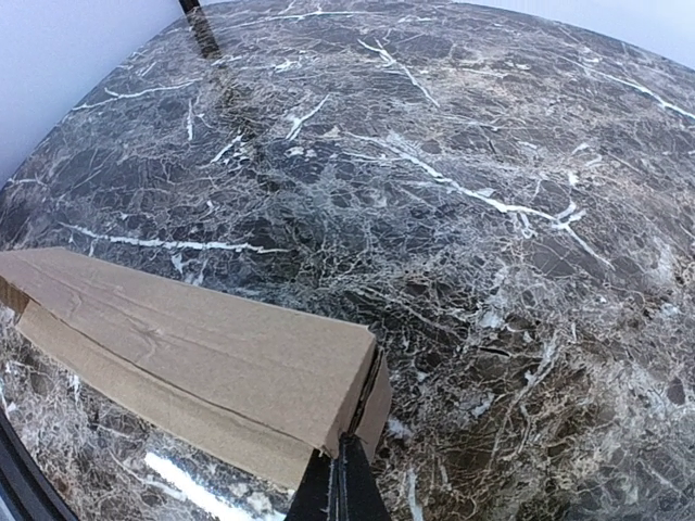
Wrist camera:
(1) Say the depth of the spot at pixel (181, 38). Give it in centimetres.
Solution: The spot at pixel (181, 38) sits about 52.5 cm away.
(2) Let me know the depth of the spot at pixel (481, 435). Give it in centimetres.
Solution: I'd say 16.8 cm.
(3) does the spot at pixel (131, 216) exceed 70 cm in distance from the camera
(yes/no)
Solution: no
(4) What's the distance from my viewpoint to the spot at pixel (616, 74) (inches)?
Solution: Close to 11.8 in.
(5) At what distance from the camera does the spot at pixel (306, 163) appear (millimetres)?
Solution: The depth is 290 mm.
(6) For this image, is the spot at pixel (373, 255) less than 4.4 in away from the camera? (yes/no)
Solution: no
